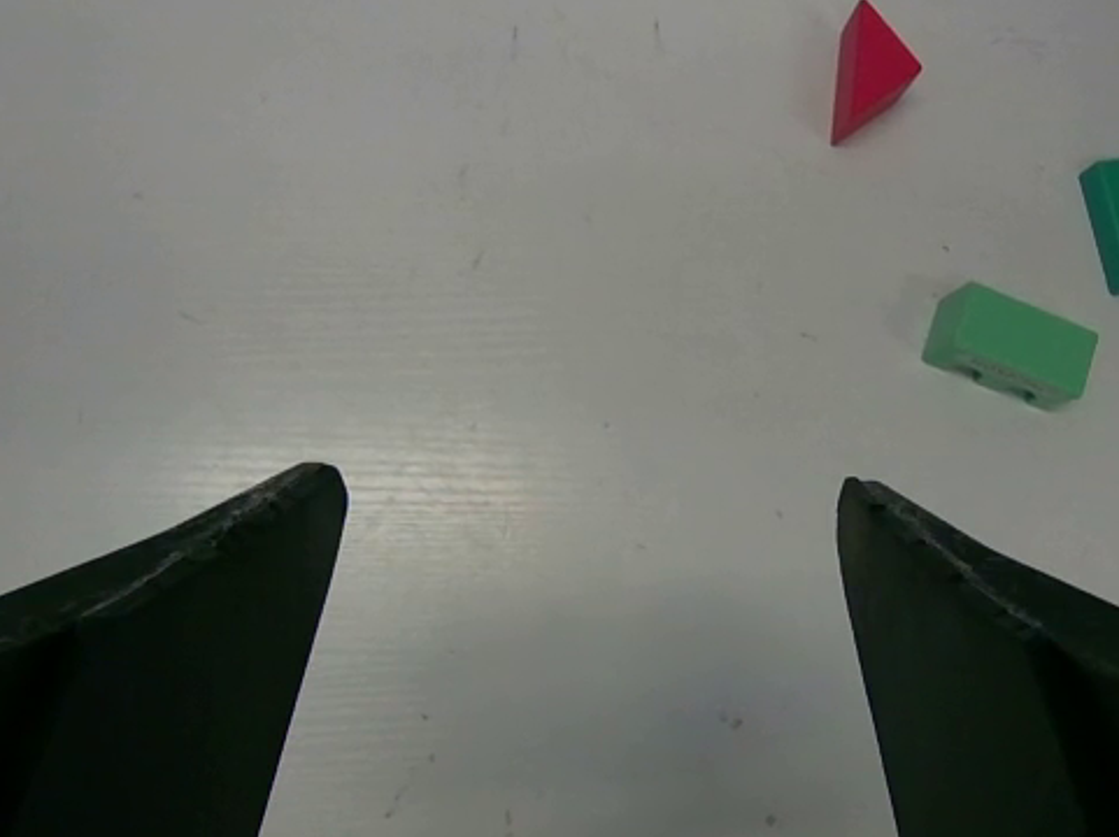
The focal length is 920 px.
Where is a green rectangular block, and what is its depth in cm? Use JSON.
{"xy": [1022, 352], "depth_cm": 36.7}
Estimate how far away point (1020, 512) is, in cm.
38.5
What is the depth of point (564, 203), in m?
0.389
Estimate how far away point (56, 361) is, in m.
0.354
